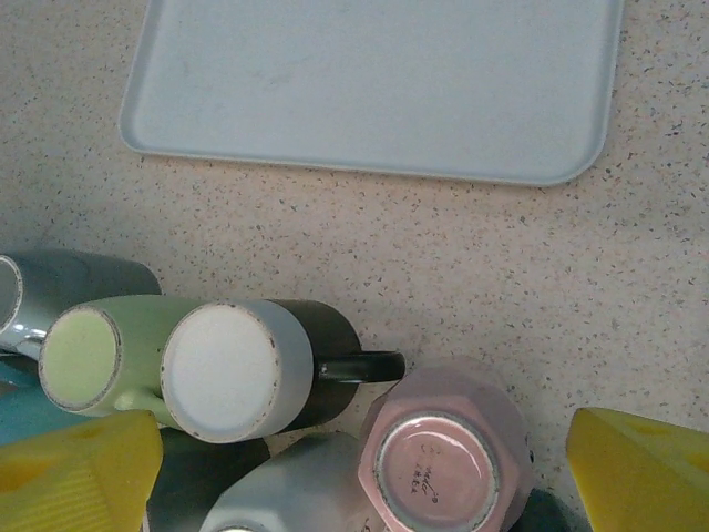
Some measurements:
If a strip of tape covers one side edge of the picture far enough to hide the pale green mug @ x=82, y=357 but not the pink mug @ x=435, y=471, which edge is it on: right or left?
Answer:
Left.
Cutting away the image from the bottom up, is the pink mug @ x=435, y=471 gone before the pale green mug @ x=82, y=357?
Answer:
Yes.
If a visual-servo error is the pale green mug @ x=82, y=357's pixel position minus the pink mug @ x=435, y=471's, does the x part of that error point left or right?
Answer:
Left.
